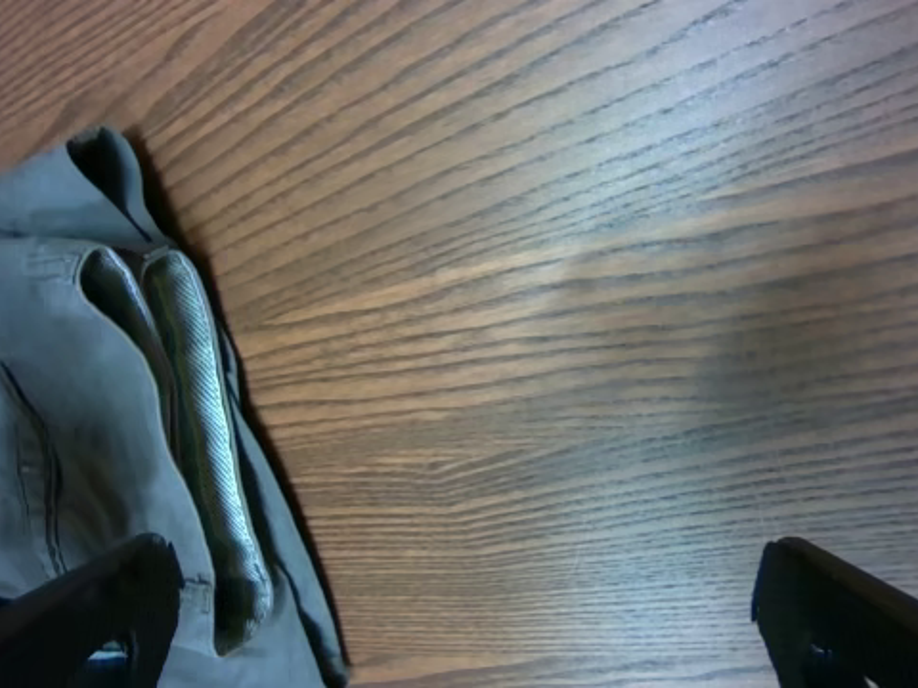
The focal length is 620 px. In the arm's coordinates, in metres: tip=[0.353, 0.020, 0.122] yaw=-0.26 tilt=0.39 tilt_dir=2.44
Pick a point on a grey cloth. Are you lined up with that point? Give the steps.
Grey cloth: pixel (48, 365)
Going straight down, the gripper lands at: (604, 347)
Error right in the picture ≈ -0.241 m
Error up in the picture ≈ -0.025 m
Picture right, in the arm's axes = (cos(yaw), sin(yaw)) = (cos(-0.26), sin(-0.26)) = (0.966, -0.257)
Picture up, in the arm's axes = (-sin(yaw), cos(yaw)) = (0.257, 0.966)
Move = error right × picture right + error up × picture up = -0.241 × (0.966, -0.257) + (-0.025) × (0.257, 0.966) = (-0.239, 0.038) m
Target = tip + move = (0.353, 0.020) + (-0.239, 0.038) = (0.114, 0.058) m
Distance to move = √((-0.239)² + 0.038²) = 0.242 m
Lined up (within 0.02 m)? 0.242 ≥ 0.02, so no
